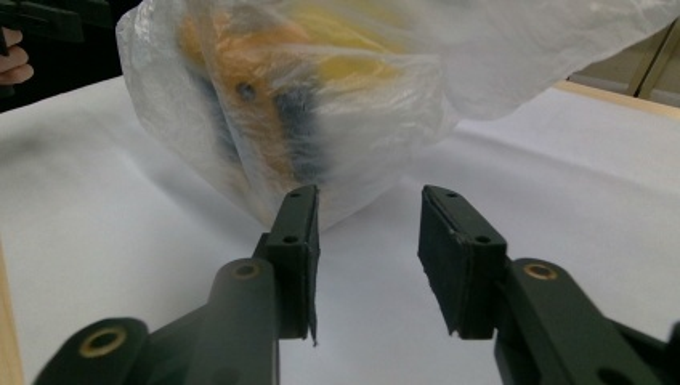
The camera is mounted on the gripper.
[INFO] nearer to lens (the spot at pixel [215, 113] / the bag located at [321, 105]): The bag located at [321, 105]
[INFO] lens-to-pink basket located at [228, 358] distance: Not in frame
